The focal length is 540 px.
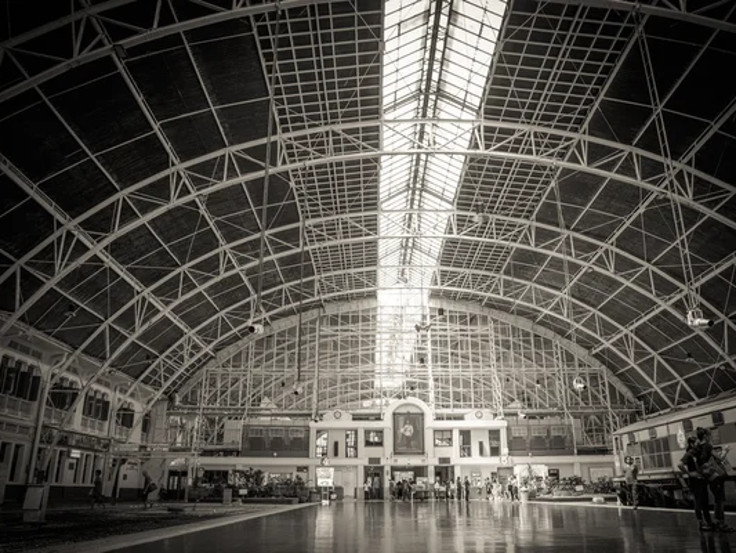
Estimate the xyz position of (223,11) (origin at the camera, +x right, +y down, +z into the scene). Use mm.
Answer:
(-4304, -7849, 15965)

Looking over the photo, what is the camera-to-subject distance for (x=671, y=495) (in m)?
20.8

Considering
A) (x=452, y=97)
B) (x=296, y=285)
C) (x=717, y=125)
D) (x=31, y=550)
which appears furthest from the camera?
(x=296, y=285)

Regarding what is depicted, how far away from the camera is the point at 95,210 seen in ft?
74.9

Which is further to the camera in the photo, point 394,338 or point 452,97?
point 394,338

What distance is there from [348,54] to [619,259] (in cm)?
2180

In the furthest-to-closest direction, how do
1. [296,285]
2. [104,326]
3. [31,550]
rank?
[296,285] > [104,326] > [31,550]

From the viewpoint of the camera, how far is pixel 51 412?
99.6 ft

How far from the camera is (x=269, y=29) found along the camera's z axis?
733 inches

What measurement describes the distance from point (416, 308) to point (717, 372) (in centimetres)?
2232

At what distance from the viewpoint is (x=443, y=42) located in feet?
73.0

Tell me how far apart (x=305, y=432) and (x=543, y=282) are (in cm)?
2283

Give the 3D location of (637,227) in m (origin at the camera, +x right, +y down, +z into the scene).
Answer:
(14.82, -2.70, 29.47)

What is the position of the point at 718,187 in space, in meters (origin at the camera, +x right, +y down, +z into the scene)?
(15.66, -3.98, 23.87)

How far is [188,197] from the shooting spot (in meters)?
24.3

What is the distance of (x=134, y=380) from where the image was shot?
126 ft

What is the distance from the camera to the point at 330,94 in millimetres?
23011

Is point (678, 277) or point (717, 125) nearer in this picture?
point (717, 125)

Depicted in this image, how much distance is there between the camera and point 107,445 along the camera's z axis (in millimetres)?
35924

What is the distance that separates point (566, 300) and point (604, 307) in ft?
8.93

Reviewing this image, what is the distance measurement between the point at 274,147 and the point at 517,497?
28.6 metres

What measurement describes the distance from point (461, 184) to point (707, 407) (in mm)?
17940

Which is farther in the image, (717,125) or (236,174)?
(236,174)
